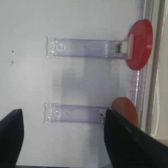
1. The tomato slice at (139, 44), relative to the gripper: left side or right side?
right
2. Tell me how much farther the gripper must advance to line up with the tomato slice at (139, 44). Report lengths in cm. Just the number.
15.6
